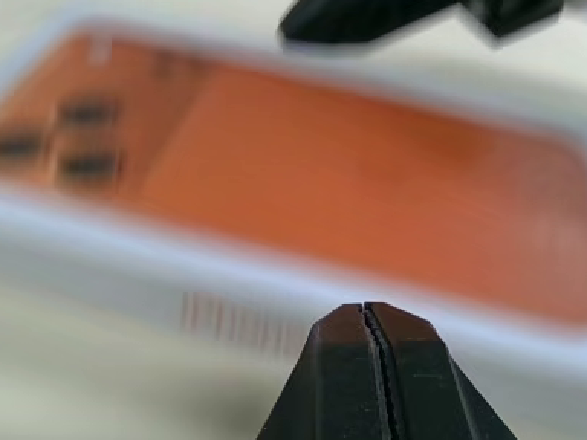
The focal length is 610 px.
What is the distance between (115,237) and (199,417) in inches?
1.81

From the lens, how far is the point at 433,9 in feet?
0.664

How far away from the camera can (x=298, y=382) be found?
71 millimetres

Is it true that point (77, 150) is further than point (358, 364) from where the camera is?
Yes

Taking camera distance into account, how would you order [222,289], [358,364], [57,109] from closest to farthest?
[358,364] < [222,289] < [57,109]

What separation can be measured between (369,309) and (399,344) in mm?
15

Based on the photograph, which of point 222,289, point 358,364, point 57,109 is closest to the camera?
point 358,364

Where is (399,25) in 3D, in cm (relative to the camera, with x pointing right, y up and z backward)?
(3.6, 6.5, -20.5)

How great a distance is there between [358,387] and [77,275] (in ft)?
0.323

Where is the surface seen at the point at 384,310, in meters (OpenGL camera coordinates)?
(0.013, -0.013, -0.087)

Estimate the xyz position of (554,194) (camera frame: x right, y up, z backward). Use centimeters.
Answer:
(7.6, 0.7, -17.4)

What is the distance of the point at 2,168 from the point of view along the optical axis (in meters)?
0.154

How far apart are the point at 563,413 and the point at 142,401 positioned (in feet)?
0.316

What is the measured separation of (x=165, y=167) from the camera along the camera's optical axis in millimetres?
162

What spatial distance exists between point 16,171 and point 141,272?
0.044 m

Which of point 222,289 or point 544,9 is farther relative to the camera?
point 544,9

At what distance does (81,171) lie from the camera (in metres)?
0.156

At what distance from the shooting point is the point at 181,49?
8.32 inches

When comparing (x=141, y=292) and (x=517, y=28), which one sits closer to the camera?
(x=141, y=292)

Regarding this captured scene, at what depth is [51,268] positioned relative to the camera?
0.479 ft

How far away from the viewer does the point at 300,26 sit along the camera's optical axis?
200 millimetres

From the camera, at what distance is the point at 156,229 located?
0.472 ft
